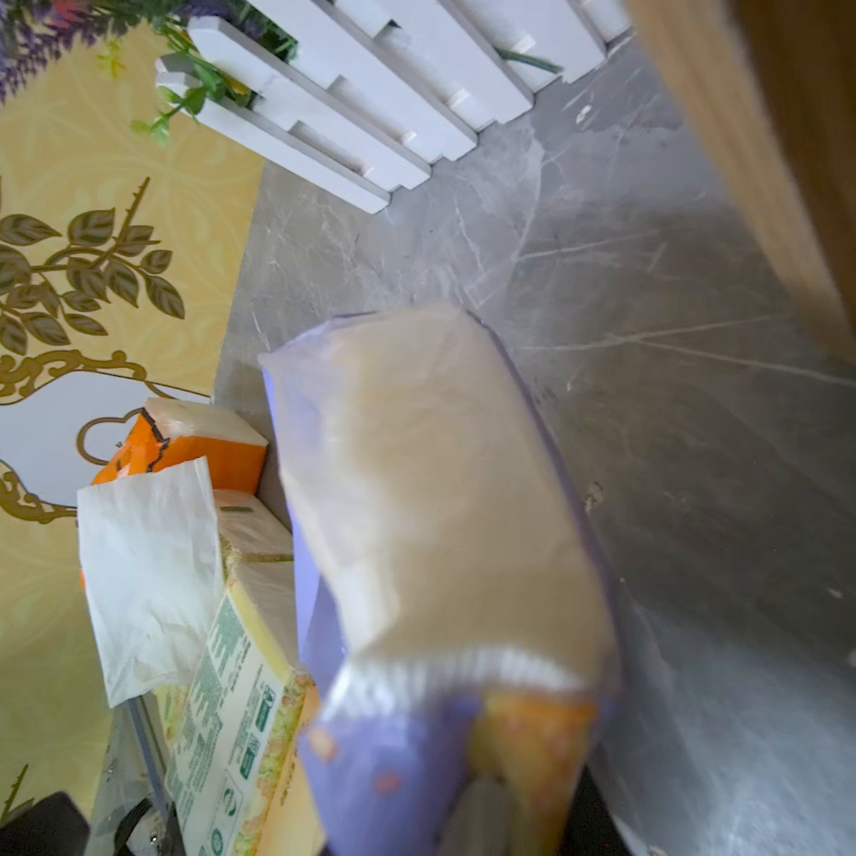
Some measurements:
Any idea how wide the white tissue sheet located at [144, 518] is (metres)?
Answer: The estimated width of the white tissue sheet located at [144, 518] is 0.080 meters.
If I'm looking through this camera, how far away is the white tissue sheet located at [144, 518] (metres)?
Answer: Along the camera's viewing axis, the white tissue sheet located at [144, 518] is 0.271 meters out.
